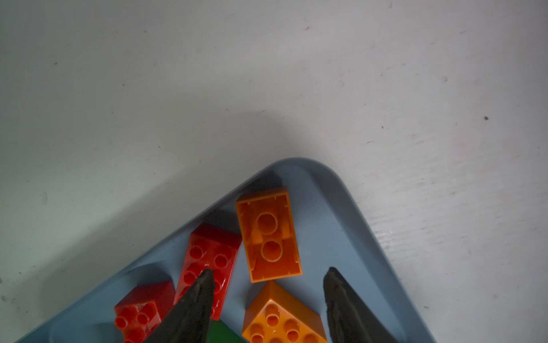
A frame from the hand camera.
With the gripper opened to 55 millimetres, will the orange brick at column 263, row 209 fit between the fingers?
Yes.
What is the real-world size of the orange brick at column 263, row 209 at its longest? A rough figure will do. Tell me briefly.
50 millimetres.
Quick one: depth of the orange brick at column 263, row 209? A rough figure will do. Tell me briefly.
I'd say 115 millimetres.
